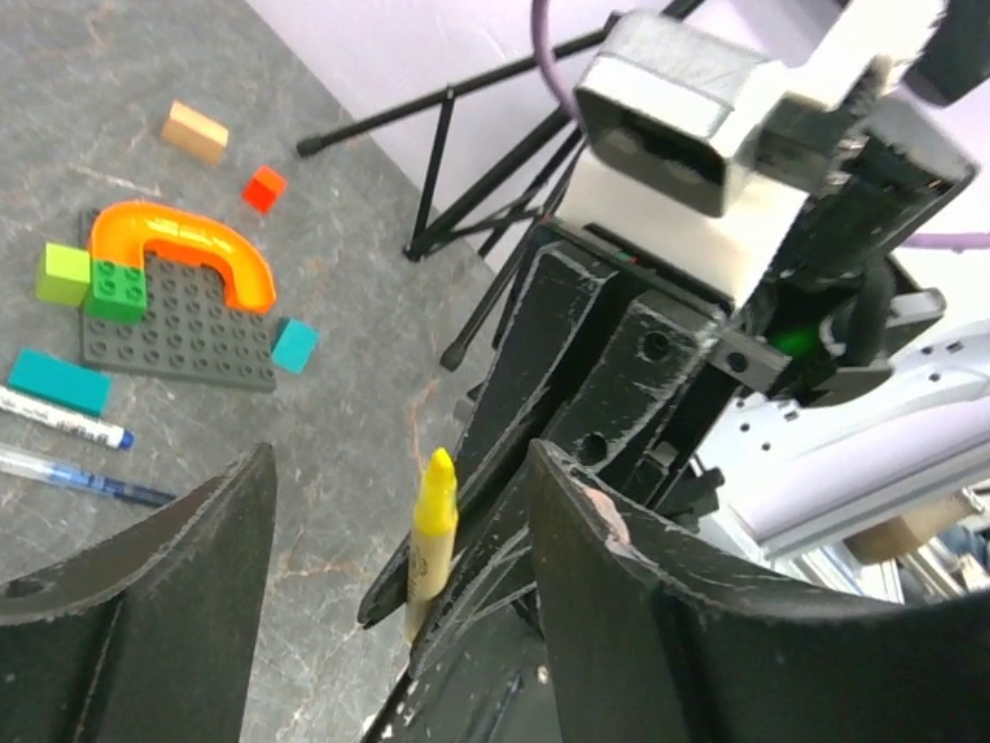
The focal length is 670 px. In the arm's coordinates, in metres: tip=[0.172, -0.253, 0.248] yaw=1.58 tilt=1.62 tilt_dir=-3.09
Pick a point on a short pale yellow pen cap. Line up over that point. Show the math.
Short pale yellow pen cap: at (436, 503)
Going straight down, the gripper lands at: (88, 722)
Error right in the image ≈ 0.016 m
Error up in the image ≈ -0.002 m
Image right, in the arm's axes = (cos(yaw), sin(yaw)) = (cos(1.58), sin(1.58)) = (-0.009, 1.000)
Image up, in the arm's axes = (-sin(yaw), cos(yaw)) = (-1.000, -0.009)
Move = error right × image right + error up × image up = 0.016 × (-0.009, 1.000) + (-0.002) × (-1.000, -0.009) = (0.002, 0.016) m
Goal = tip + move = (0.172, -0.253) + (0.002, 0.016) = (0.174, -0.237) m
Length of the move = √(0.002² + 0.016²) = 0.016 m
Lined up already (within 0.02 m)? 0.016 < 0.02, so yes
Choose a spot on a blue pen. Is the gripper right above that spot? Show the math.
Blue pen: at (13, 460)
Going straight down, the gripper lands at: (88, 722)
Error right in the image ≈ -0.072 m
Error up in the image ≈ 0.105 m
Image right, in the arm's axes = (cos(yaw), sin(yaw)) = (cos(1.58), sin(1.58)) = (-0.009, 1.000)
Image up, in the arm's axes = (-sin(yaw), cos(yaw)) = (-1.000, -0.009)
Move = error right × image right + error up × image up = -0.072 × (-0.009, 1.000) + 0.105 × (-1.000, -0.009) = (-0.104, -0.073) m
Goal = tip + move = (0.172, -0.253) + (-0.104, -0.073) = (0.068, -0.326) m
Length of the move = √((-0.104)² + (-0.073)²) = 0.127 m
Lined up (within 0.02 m)? 0.127 ≥ 0.02, so no
